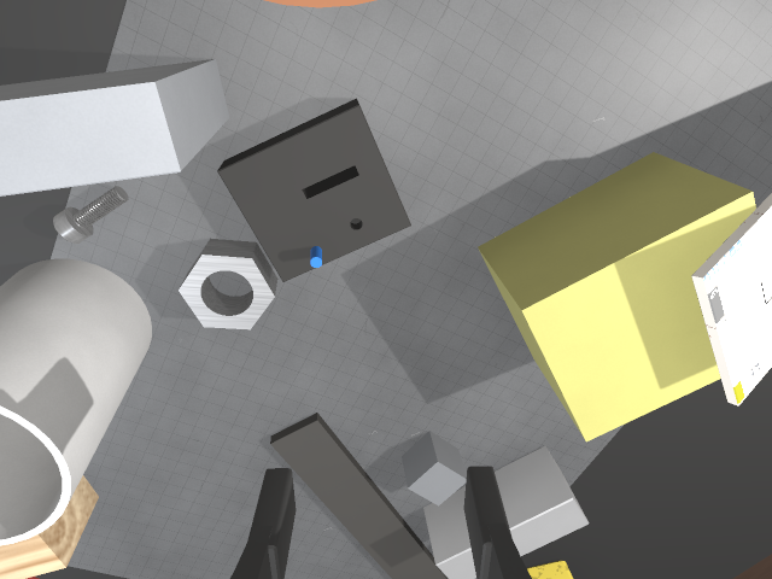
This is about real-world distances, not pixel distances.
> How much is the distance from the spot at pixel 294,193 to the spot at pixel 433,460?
17.6 cm
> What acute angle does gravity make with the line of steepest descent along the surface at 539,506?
1 degree
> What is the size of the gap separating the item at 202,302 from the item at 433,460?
13.4 cm
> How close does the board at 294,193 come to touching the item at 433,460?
13.9 cm
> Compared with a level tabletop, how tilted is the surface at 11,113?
0 degrees
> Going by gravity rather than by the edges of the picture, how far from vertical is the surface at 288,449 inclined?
90 degrees
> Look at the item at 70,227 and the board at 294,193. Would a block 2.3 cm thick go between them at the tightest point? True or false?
True
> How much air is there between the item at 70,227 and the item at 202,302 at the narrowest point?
3.9 cm
